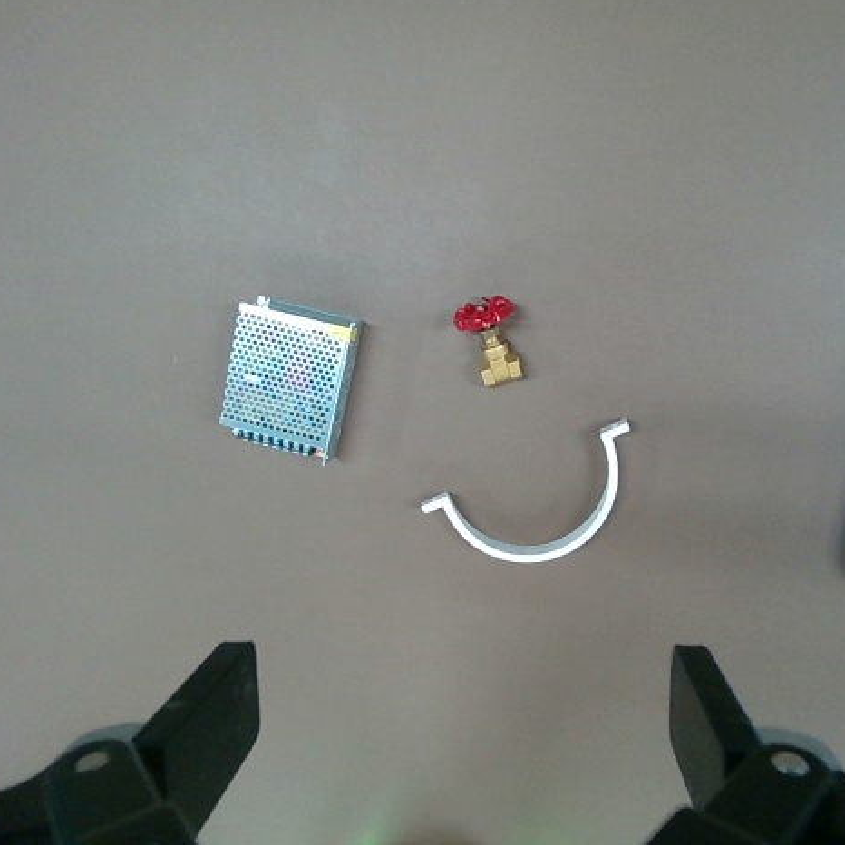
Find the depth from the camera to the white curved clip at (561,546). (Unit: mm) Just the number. 633
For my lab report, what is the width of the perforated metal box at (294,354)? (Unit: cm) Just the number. 10.6
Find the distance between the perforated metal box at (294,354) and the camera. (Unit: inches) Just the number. 23.9
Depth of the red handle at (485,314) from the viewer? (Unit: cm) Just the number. 58.4
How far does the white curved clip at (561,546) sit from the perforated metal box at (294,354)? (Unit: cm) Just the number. 28.9
